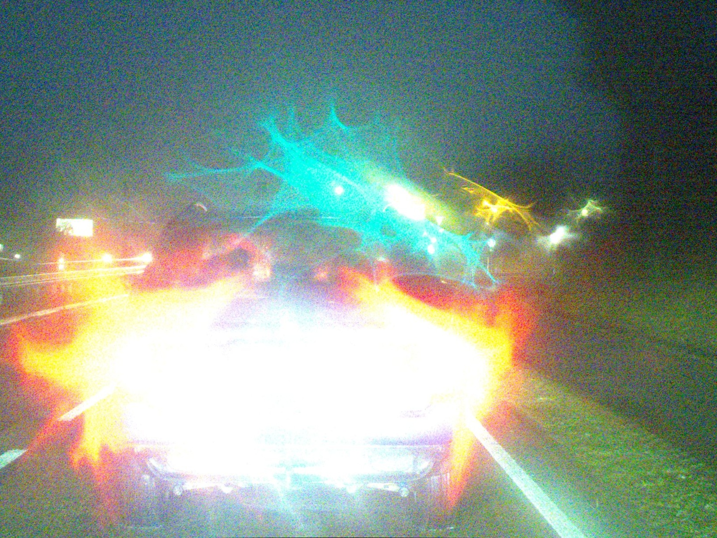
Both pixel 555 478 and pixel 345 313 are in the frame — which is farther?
pixel 555 478

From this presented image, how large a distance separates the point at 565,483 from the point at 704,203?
81.7 feet

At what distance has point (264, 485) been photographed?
7308 mm

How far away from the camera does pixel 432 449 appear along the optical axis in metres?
7.21

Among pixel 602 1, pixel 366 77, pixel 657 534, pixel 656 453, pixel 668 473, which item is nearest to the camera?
pixel 366 77

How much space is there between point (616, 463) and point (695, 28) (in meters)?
25.3

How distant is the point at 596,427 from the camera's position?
481 inches

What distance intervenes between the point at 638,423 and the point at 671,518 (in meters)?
4.16

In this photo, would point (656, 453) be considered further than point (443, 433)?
Yes

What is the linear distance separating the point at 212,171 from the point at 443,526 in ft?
6.61

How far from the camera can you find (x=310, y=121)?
7.26 m

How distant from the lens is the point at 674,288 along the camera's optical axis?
33.8 meters

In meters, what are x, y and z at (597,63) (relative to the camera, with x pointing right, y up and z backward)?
(7.52, 6.42, -48.49)

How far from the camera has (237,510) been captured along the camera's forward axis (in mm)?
7181

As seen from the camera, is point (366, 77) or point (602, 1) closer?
point (366, 77)

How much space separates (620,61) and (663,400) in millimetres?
25868

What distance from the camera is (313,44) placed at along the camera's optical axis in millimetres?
7052

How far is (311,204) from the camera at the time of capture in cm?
742

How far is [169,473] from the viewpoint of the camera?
7.32 m

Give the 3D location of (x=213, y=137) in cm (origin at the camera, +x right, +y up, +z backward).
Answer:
(-68, 61, -717)

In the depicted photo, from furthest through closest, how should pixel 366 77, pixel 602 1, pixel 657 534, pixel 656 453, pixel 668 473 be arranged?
pixel 602 1, pixel 656 453, pixel 668 473, pixel 657 534, pixel 366 77

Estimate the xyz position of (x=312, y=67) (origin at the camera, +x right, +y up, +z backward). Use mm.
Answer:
(-221, 949, -7285)

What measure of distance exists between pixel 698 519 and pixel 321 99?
9.86 ft
